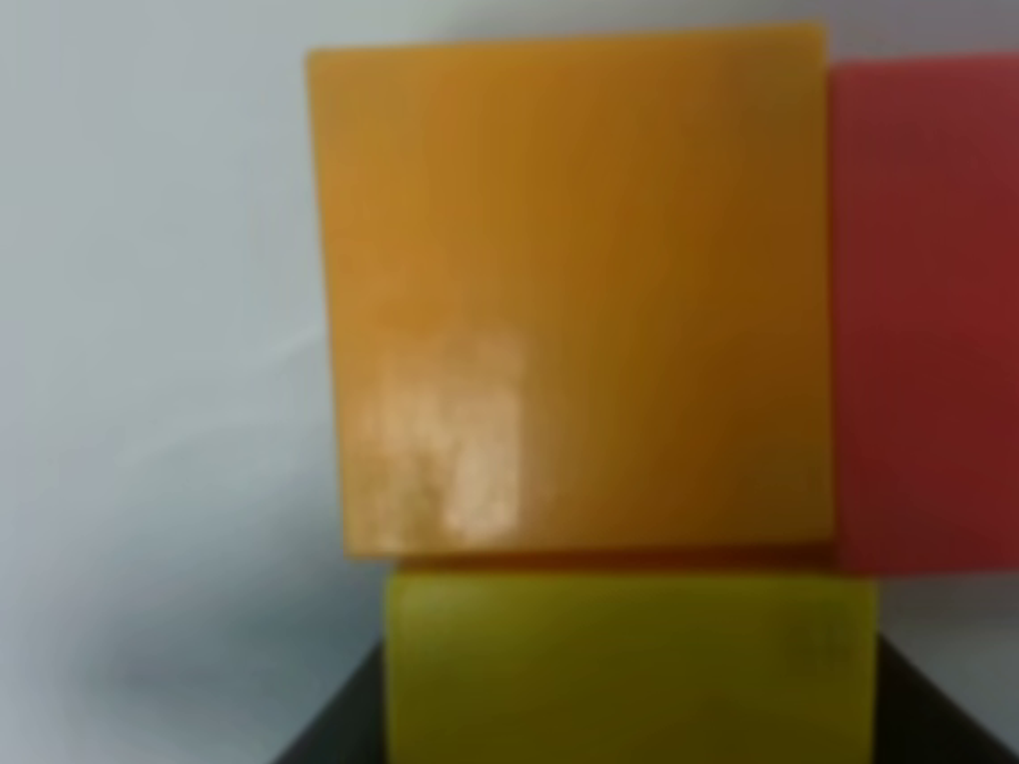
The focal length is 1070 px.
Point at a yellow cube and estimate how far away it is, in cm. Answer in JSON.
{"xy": [630, 702], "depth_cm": 9.6}
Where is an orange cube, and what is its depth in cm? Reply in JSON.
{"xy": [572, 290], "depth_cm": 8.9}
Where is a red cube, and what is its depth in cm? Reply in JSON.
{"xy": [987, 306], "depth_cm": 8.9}
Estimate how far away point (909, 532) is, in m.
0.092
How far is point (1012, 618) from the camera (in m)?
0.117
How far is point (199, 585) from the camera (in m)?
0.127
